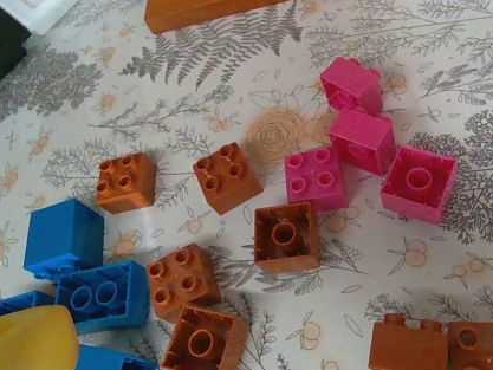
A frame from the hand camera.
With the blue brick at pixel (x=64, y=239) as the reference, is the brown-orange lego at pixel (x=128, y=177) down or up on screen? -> up
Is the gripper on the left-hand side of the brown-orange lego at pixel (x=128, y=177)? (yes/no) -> No
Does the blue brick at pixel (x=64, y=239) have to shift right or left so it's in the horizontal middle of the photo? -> right
